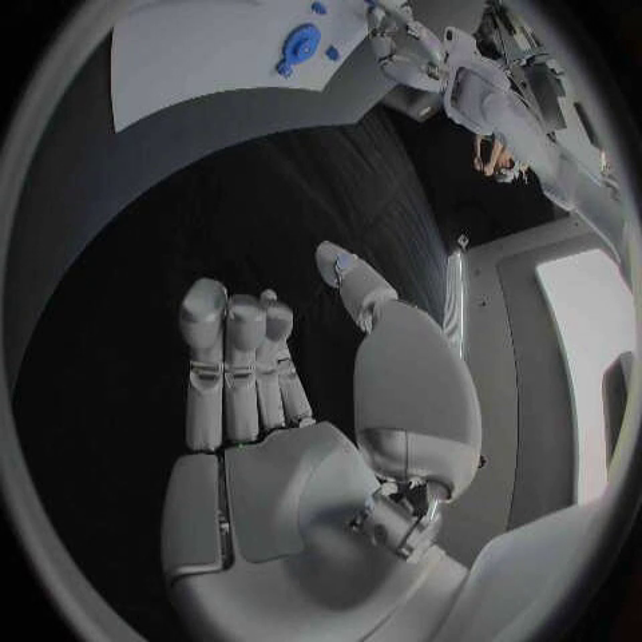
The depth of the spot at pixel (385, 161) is 1.429 m.
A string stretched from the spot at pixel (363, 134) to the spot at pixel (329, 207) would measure 0.966 m.
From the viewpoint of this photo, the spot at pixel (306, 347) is 0.667 m away.
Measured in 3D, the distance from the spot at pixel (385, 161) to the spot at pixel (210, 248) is 1.748 m.
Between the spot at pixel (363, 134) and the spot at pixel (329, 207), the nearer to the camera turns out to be the spot at pixel (329, 207).
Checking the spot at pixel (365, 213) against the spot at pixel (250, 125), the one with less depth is the spot at pixel (250, 125).
